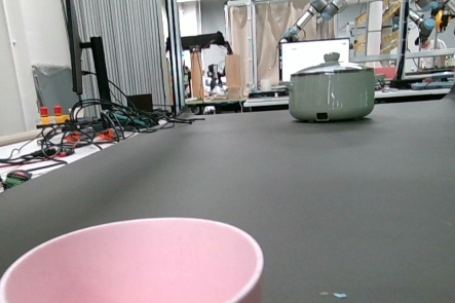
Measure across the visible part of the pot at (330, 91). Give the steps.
True size ≈ 23.3 cm
Edge pixels: (290, 89), (374, 85)
Apparent size = √((374 - 290)² + (89 - 85)²) = 84 px
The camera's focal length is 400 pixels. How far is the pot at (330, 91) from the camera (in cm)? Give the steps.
Depth = focal length × true size / apparent size = 400 × 23.3 / 84 = 111.0 cm
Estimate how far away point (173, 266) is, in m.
0.15
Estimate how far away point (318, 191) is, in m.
0.46
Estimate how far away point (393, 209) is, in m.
0.38
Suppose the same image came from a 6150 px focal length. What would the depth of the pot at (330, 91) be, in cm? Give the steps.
Depth = focal length × true size / apparent size = 6150 × 23.3 / 84 = 1705.9 cm
